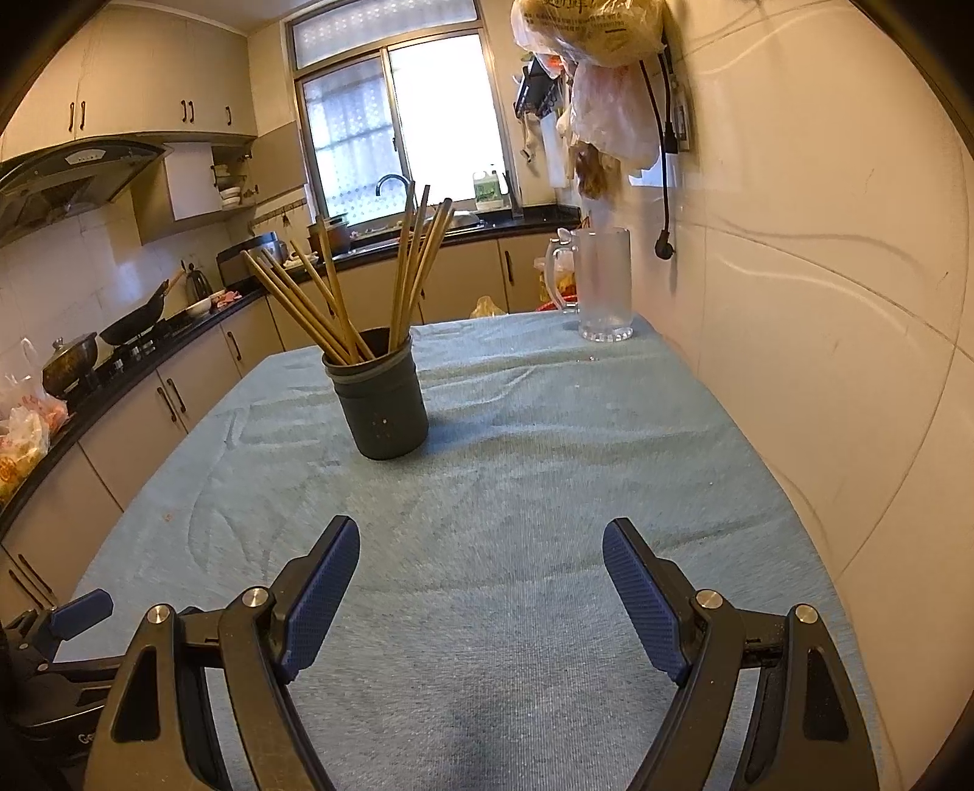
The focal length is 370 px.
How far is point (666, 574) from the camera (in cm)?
8.1
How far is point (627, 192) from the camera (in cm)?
73.1
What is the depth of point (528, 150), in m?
1.446
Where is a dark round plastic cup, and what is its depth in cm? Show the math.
Location: (380, 397)
Edge pixels: (343, 409), (417, 379)
Apparent size = sqrt((417 - 343)^2 + (409 - 379)^2) = 80 px
Real size: about 7.1 cm
Depth = focal length * real size / apparent size = 370 * 7.1 / 80 = 32.8 cm
